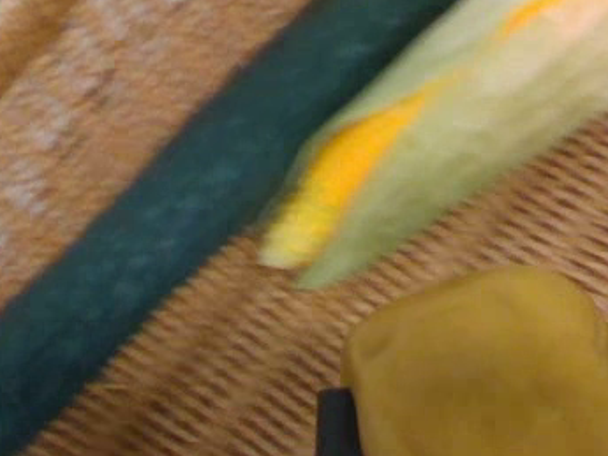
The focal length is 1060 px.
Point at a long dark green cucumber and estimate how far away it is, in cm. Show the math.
Pixel: (101, 305)
Opposite edges: (76, 240), (148, 315)
Apparent size = √((148 - 76)² + (315 - 240)²) = 104 px
True size ≈ 3.1 cm
Distance = focal length · true size / apparent size = 1060 · 3.1 / 104 = 31.6 cm
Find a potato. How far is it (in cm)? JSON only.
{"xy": [504, 430], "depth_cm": 16.3}
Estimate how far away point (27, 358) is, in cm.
30.6
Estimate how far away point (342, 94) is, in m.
0.34
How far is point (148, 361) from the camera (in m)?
0.36
